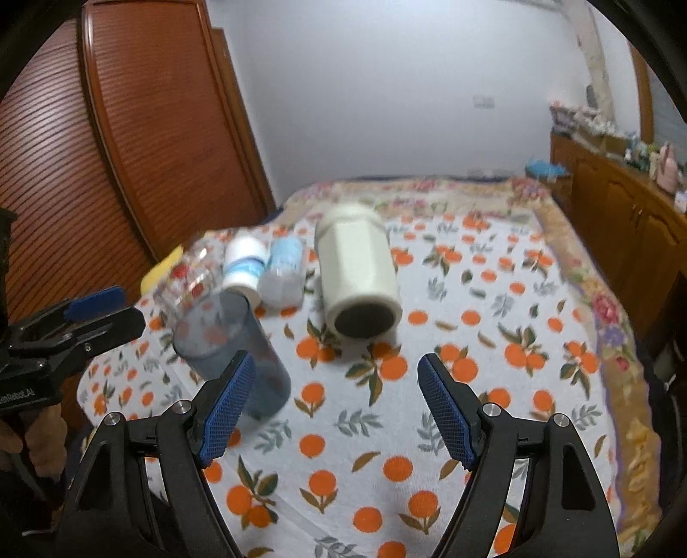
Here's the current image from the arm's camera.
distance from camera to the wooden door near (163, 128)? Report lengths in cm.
74.5 centimetres.
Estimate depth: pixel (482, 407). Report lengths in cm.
Looks like 7.2 centimetres.
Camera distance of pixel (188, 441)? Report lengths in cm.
Looks like 5.9 centimetres.
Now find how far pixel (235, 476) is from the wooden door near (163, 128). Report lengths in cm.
Close to 114.4 centimetres.
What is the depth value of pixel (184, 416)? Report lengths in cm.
It's about 6.6 centimetres away.
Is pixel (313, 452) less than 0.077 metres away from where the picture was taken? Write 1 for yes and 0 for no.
0
